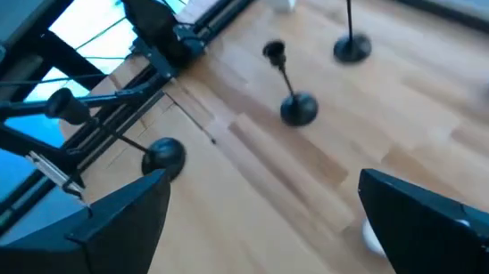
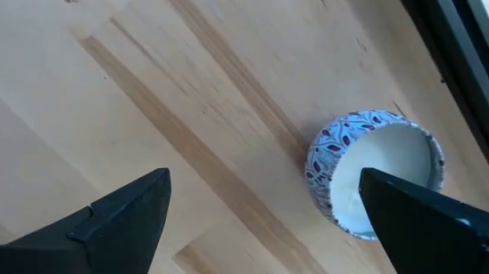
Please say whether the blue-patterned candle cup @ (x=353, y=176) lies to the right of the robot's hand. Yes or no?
Yes
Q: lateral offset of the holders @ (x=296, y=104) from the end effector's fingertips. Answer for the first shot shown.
Close to 8.6 centimetres to the right.
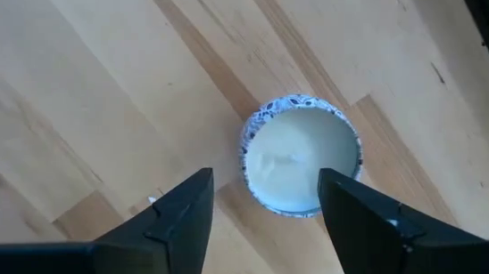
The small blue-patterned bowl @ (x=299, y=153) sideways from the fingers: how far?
Approximately 1.8 centimetres to the right.
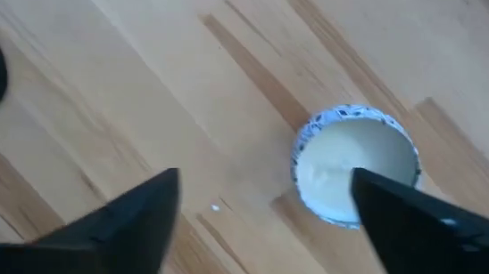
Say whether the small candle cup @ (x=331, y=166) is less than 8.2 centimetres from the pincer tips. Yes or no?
Yes
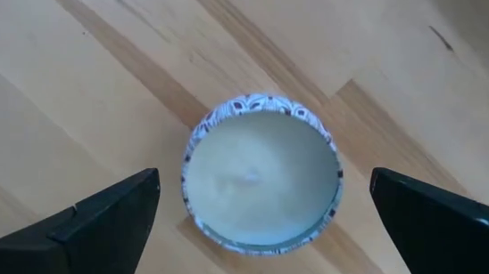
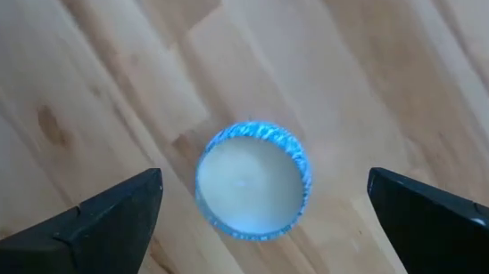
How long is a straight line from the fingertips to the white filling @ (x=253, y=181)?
Close to 4.8 centimetres.
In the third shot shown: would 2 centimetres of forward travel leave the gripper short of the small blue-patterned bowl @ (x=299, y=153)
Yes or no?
Yes
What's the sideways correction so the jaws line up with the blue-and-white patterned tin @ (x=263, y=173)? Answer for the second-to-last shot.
About 0.3 centimetres to the left.
